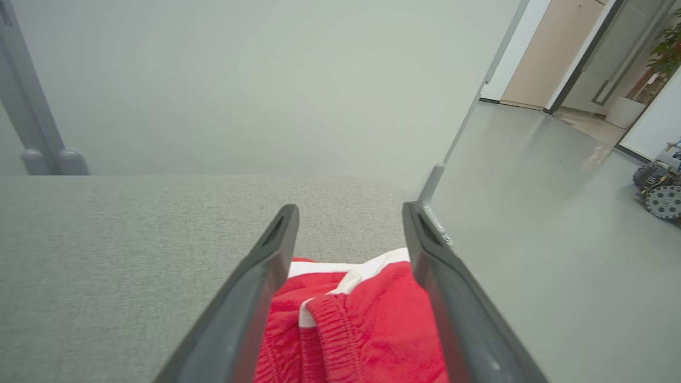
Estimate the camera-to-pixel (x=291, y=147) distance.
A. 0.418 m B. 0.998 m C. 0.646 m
C. 0.646 m
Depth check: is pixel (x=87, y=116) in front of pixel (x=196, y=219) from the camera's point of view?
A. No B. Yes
A. No
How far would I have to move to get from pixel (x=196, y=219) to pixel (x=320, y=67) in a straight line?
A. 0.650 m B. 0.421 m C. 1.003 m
B. 0.421 m
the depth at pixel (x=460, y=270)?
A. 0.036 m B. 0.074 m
B. 0.074 m
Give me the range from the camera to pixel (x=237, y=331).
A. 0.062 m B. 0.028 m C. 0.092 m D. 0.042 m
A. 0.062 m
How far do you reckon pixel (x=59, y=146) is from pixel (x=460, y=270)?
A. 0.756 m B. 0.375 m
A. 0.756 m
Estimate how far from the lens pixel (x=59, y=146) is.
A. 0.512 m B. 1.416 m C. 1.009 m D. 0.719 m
A. 0.512 m
